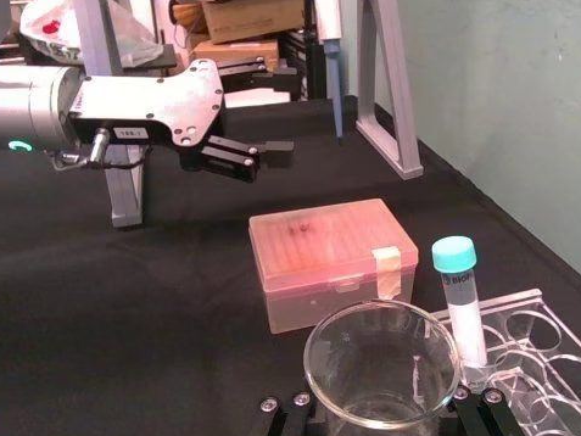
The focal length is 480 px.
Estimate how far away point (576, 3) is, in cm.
70.3
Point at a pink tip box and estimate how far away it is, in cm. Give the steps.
Position in the image: (328, 257)
Endpoints: (260, 276), (413, 242)
Size in the image = √((413 - 260)² + (276 - 242)²) = 157 px
Actual size ≈ 11.8 cm
Distance = focal length × actual size / size in the image = 480 × 11.8 / 157 = 36.1 cm
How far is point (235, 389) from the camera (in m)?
0.31
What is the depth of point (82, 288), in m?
0.39
